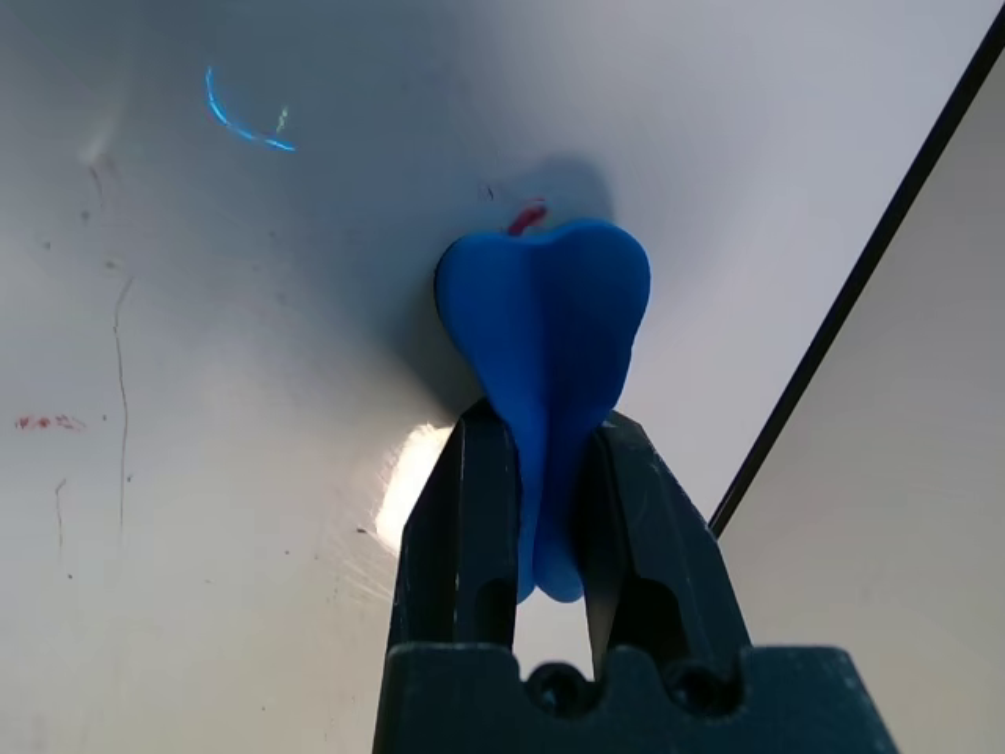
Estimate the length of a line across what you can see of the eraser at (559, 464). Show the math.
True span ~ 7.0 cm
Edges: (537, 235), (573, 601)
Apparent span = sqrt((573 - 537)**2 + (601 - 235)**2) = 368 px
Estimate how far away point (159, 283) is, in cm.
11.5
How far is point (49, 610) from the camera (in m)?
0.144
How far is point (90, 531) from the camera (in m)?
0.137
